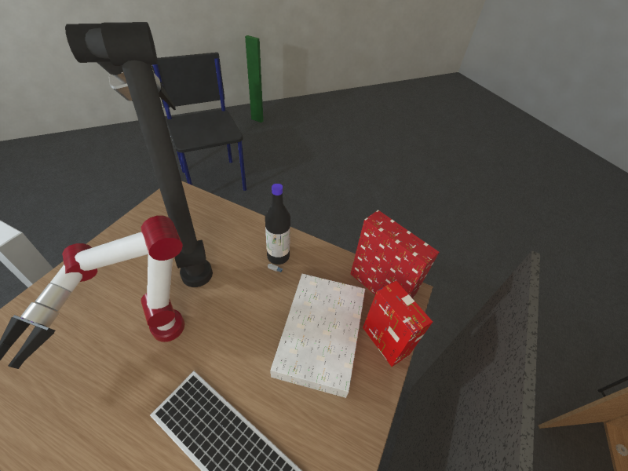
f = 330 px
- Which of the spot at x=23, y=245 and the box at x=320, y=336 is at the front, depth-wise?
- The box at x=320, y=336 is closer to the camera.
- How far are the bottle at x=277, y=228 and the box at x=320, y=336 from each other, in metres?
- They're about 0.327 m apart.
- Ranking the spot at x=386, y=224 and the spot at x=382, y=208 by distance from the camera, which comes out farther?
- The farther one is the spot at x=382, y=208.
